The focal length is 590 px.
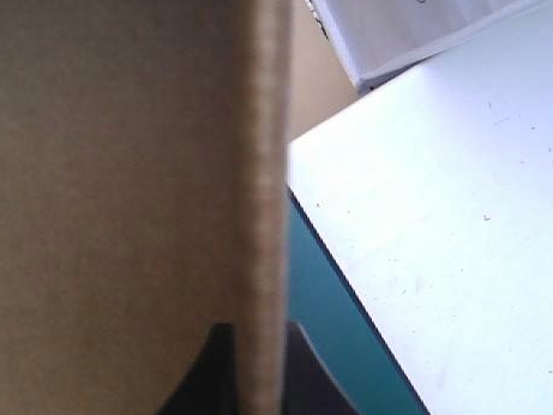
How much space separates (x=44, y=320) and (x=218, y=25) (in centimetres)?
9.7

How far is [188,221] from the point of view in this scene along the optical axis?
0.161 meters

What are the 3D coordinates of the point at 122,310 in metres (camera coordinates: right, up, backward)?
(-0.044, -0.029, -0.168)

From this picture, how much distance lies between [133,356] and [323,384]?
0.301ft

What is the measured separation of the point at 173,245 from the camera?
163 mm

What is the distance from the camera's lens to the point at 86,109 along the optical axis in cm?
15.6

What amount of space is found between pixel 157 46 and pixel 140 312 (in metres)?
0.074

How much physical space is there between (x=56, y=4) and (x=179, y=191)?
0.187 ft

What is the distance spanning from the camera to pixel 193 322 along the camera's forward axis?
0.168 meters

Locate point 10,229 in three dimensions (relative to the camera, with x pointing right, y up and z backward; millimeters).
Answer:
(-74, -6, -163)

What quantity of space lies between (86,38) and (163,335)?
84 millimetres

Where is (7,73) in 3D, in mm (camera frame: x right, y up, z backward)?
(-71, 35, -154)

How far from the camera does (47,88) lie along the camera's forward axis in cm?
15.5

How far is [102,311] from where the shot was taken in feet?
0.551

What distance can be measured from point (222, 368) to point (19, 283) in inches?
3.75

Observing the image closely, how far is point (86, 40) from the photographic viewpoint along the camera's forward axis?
0.152 metres

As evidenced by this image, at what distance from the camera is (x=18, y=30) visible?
0.499 ft

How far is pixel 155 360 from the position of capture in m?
0.171
